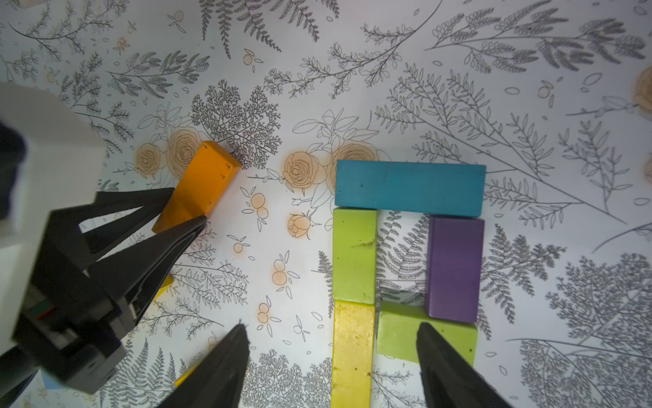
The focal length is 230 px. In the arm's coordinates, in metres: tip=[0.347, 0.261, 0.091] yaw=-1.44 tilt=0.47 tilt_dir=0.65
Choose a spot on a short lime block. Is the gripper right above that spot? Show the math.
Short lime block: at (399, 331)
Where the gripper would land: (352, 279)
Offset right in the picture ≈ 0.032 m
Offset up in the picture ≈ -0.030 m
Picture right, in the arm's axes = (cos(yaw), sin(yaw)) = (cos(-1.44), sin(-1.44)) = (0.130, -0.991)
Picture up, in the arm's axes = (-sin(yaw), cos(yaw)) = (0.991, 0.130)
Move = offset right × picture right + offset up × picture up = 0.032 × (0.130, -0.991) + (-0.030) × (0.991, 0.130) = (-0.026, -0.036) m
Goal = tip + move = (0.347, 0.261) + (-0.026, -0.036) = (0.321, 0.225) m
Distance to move = √((-0.026)² + (-0.036)²) = 0.044 m
Lined up (within 0.02 m)? 0.044 ≥ 0.02, so no
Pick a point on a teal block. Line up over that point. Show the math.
Teal block: at (409, 187)
Where the gripper would land: (352, 279)
Offset right in the picture ≈ 0.036 m
Offset up in the picture ≈ 0.059 m
Picture right, in the arm's axes = (cos(yaw), sin(yaw)) = (cos(-1.44), sin(-1.44)) = (0.130, -0.991)
Picture up, in the arm's axes = (-sin(yaw), cos(yaw)) = (0.991, 0.130)
Move = offset right × picture right + offset up × picture up = 0.036 × (0.130, -0.991) + 0.059 × (0.991, 0.130) = (0.063, -0.028) m
Goal = tip + move = (0.347, 0.261) + (0.063, -0.028) = (0.410, 0.233) m
Distance to move = √(0.063² + (-0.028)²) = 0.069 m
Lined up before the move (within 0.02 m)? 0.069 ≥ 0.02, so no
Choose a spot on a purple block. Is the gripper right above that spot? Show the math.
Purple block: at (454, 269)
Where the gripper would land: (352, 279)
Offset right in the picture ≈ 0.063 m
Offset up in the picture ≈ 0.012 m
Picture right, in the arm's axes = (cos(yaw), sin(yaw)) = (cos(-1.44), sin(-1.44)) = (0.130, -0.991)
Picture up, in the arm's axes = (-sin(yaw), cos(yaw)) = (0.991, 0.130)
Move = offset right × picture right + offset up × picture up = 0.063 × (0.130, -0.991) + 0.012 × (0.991, 0.130) = (0.020, -0.061) m
Goal = tip + move = (0.347, 0.261) + (0.020, -0.061) = (0.367, 0.200) m
Distance to move = √(0.020² + (-0.061)²) = 0.064 m
Lined up (within 0.02 m)? 0.064 ≥ 0.02, so no
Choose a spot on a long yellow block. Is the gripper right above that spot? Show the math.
Long yellow block: at (352, 353)
Where the gripper would land: (352, 279)
Offset right in the picture ≈ 0.000 m
Offset up in the picture ≈ -0.050 m
Picture right, in the arm's axes = (cos(yaw), sin(yaw)) = (cos(-1.44), sin(-1.44)) = (0.130, -0.991)
Picture up, in the arm's axes = (-sin(yaw), cos(yaw)) = (0.991, 0.130)
Move = offset right × picture right + offset up × picture up = 0.000 × (0.130, -0.991) + (-0.050) × (0.991, 0.130) = (-0.050, -0.007) m
Goal = tip + move = (0.347, 0.261) + (-0.050, -0.007) = (0.297, 0.254) m
Distance to move = √((-0.050)² + (-0.007)²) = 0.050 m
Lined up (within 0.02 m)? 0.050 ≥ 0.02, so no
